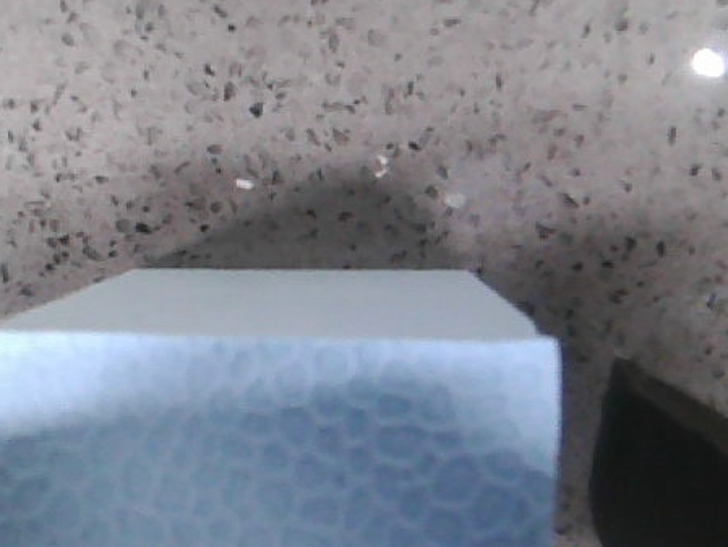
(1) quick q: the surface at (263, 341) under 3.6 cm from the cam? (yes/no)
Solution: no
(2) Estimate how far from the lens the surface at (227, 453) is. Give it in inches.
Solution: ~3.1 in
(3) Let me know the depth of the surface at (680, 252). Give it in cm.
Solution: ~13.8 cm
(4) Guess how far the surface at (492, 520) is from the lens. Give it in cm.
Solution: ~8.0 cm
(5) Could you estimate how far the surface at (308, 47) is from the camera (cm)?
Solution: ~13.5 cm
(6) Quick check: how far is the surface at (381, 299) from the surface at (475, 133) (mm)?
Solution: ~49 mm
